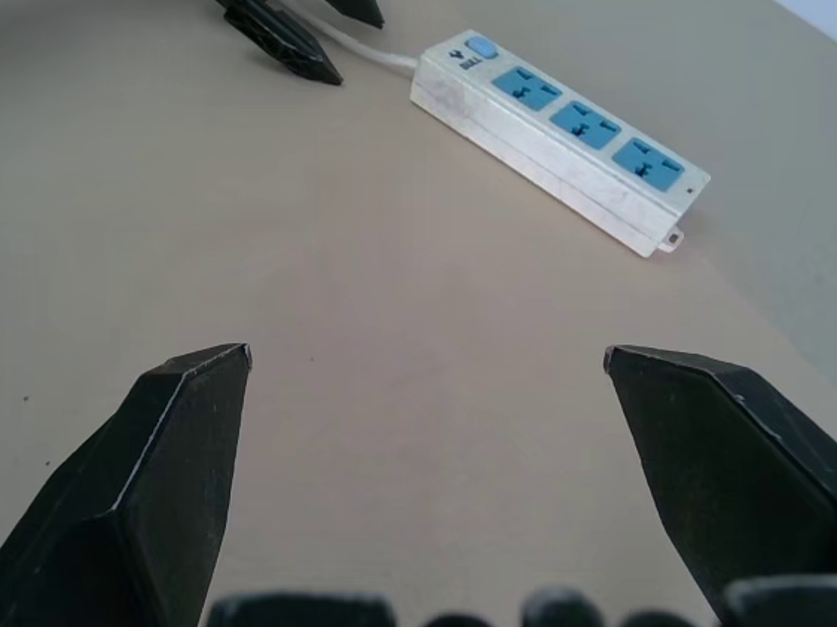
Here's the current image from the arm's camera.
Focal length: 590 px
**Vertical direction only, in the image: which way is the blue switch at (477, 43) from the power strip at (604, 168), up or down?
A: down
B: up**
B

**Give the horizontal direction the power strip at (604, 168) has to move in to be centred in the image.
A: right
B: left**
B

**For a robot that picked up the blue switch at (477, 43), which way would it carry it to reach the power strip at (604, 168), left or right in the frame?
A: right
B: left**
A

